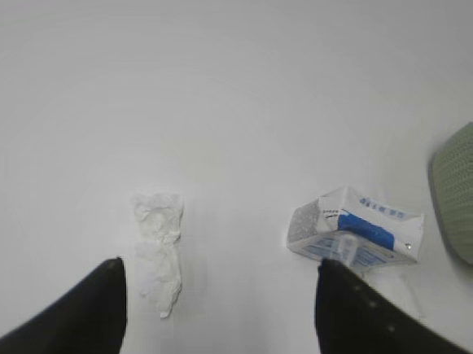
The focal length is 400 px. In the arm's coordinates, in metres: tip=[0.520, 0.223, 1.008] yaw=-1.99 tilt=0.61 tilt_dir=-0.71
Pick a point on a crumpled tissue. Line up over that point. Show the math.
Crumpled tissue: pixel (159, 253)
Going straight down, the gripper lands at: (164, 280)
Offset right in the image ≈ -0.004 m
Offset up in the image ≈ 0.022 m
Image right, in the arm's axes = (cos(yaw), sin(yaw)) = (cos(-1.99), sin(-1.99)) = (-0.407, -0.913)
Image up, in the arm's axes = (-sin(yaw), cos(yaw)) = (0.913, -0.407)
Move = offset right × image right + offset up × image up = -0.004 × (-0.407, -0.913) + 0.022 × (0.913, -0.407) = (0.022, -0.005) m
New position = tip + move = (0.520, 0.223) + (0.022, -0.005) = (0.542, 0.218) m
Distance to move = √(0.022² + (-0.005)²) = 0.023 m
Lined up already (within 0.02 m)? 0.023 ≥ 0.02, so no
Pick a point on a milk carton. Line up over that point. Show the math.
Milk carton: pixel (355, 233)
Going straight down, the gripper lands at: (164, 280)
Offset right in the image ≈ 0.122 m
Offset up in the image ≈ 0.034 m
Image right, in the arm's axes = (cos(yaw), sin(yaw)) = (cos(-1.99), sin(-1.99)) = (-0.407, -0.913)
Image up, in the arm's axes = (-sin(yaw), cos(yaw)) = (0.913, -0.407)
Move = offset right × image right + offset up × image up = 0.122 × (-0.407, -0.913) + 0.034 × (0.913, -0.407) = (-0.019, -0.125) m
New position = tip + move = (0.520, 0.223) + (-0.019, -0.125) = (0.501, 0.098) m
Distance to move = √((-0.019)² + (-0.125)²) = 0.126 m
Lined up already (within 0.02 m)? 0.126 ≥ 0.02, so no
